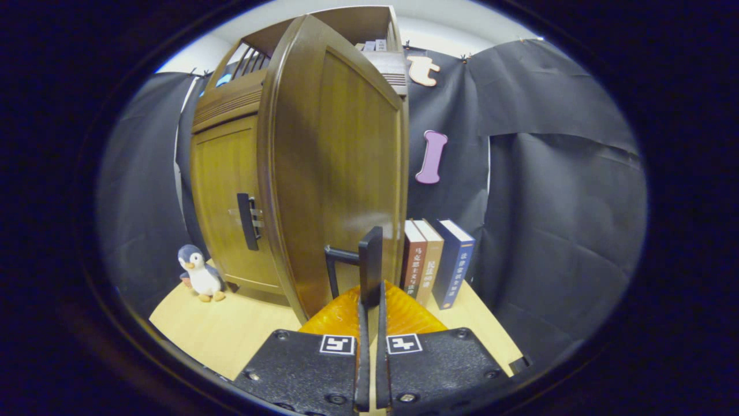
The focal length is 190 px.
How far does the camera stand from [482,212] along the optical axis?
1.00 meters

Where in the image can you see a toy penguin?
(199,273)

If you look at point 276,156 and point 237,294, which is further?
point 237,294

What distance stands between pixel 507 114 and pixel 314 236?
3.421 feet

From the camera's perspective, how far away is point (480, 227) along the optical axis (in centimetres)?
101.9

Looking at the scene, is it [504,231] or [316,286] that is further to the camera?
[504,231]

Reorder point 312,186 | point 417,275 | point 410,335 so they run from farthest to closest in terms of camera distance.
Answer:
point 417,275
point 312,186
point 410,335

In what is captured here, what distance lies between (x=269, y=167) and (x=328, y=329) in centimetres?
10.2

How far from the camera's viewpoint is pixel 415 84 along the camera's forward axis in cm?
76.0

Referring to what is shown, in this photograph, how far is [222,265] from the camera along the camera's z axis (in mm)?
415

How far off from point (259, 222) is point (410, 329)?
38.7cm

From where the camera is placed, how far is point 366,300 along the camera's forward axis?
111mm

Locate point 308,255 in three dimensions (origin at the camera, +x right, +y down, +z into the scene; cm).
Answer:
(-4.5, 3.4, 12.3)

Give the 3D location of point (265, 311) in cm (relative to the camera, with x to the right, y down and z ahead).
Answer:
(-33.5, 35.5, 43.3)

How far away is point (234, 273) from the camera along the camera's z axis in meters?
0.42

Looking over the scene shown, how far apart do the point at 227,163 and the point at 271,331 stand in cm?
50.8

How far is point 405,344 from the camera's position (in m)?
0.06

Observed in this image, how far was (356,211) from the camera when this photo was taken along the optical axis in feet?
0.61

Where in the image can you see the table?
(231,329)
